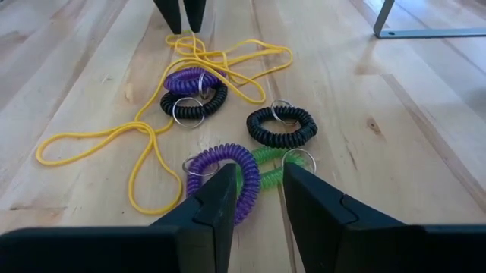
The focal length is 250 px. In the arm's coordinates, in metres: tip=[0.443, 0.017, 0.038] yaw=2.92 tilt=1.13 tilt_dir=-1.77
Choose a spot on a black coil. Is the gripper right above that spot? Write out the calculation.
Black coil: pixel (289, 140)
Spot straight below the gripper: (263, 224)
Gap right in the image ≈ 0.020 m
Gap up in the image ≈ 0.054 m
Image right, in the arm's axes = (cos(yaw), sin(yaw)) = (cos(2.92), sin(2.92)) = (-0.976, 0.220)
Image up, in the arm's axes = (-sin(yaw), cos(yaw)) = (-0.220, -0.976)
Move = gap right * image right + gap up * image up = 0.020 * (-0.976, 0.220) + 0.054 * (-0.220, -0.976) = (-0.031, -0.048) m
New position = tip + move = (0.443, 0.017) + (-0.031, -0.048) = (0.412, -0.031) m
Distance to move = sqrt((-0.031)^2 + (-0.048)^2) = 0.057 m
Lined up (within 0.02 m)? 0.057 >= 0.02, so no
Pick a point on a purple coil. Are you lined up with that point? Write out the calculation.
Purple coil: pixel (181, 83)
Spot straight below the gripper: (263, 224)
Gap right in the image ≈ -0.059 m
Gap up in the image ≈ 0.104 m
Image right, in the arm's axes = (cos(yaw), sin(yaw)) = (cos(2.92), sin(2.92)) = (-0.976, 0.220)
Image up, in the arm's axes = (-sin(yaw), cos(yaw)) = (-0.220, -0.976)
Move = gap right * image right + gap up * image up = -0.059 * (-0.976, 0.220) + 0.104 * (-0.220, -0.976) = (0.035, -0.114) m
New position = tip + move = (0.443, 0.017) + (0.035, -0.114) = (0.478, -0.097) m
Distance to move = sqrt(0.035^2 + (-0.114)^2) = 0.119 m
Lined up (within 0.02 m)? 0.119 >= 0.02, so no
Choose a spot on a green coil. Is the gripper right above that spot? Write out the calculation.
Green coil: pixel (266, 154)
Spot straight below the gripper: (263, 224)
Gap right in the image ≈ 0.004 m
Gap up in the image ≈ 0.046 m
Image right, in the arm's axes = (cos(yaw), sin(yaw)) = (cos(2.92), sin(2.92)) = (-0.976, 0.220)
Image up, in the arm's axes = (-sin(yaw), cos(yaw)) = (-0.220, -0.976)
Move = gap right * image right + gap up * image up = 0.004 * (-0.976, 0.220) + 0.046 * (-0.220, -0.976) = (-0.014, -0.044) m
New position = tip + move = (0.443, 0.017) + (-0.014, -0.044) = (0.429, -0.027) m
Distance to move = sqrt((-0.014)^2 + (-0.044)^2) = 0.046 m
Lined up (within 0.02 m)? 0.046 >= 0.02, so no
